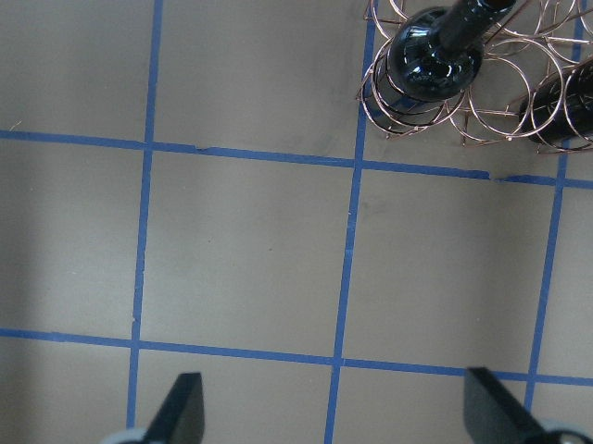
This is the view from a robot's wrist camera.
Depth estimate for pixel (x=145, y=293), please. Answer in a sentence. In camera coordinates, pixel (x=145, y=293) has a depth of 51.1 centimeters.
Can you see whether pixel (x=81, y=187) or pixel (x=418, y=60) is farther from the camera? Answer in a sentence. Of pixel (x=81, y=187) and pixel (x=418, y=60), the one farther from the camera is pixel (x=81, y=187).
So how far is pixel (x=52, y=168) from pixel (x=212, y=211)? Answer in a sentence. From pixel (x=52, y=168) to pixel (x=212, y=211) it is 19.3 centimeters.
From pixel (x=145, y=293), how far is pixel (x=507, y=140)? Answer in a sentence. The actual distance between pixel (x=145, y=293) and pixel (x=507, y=140) is close to 46.2 centimeters.
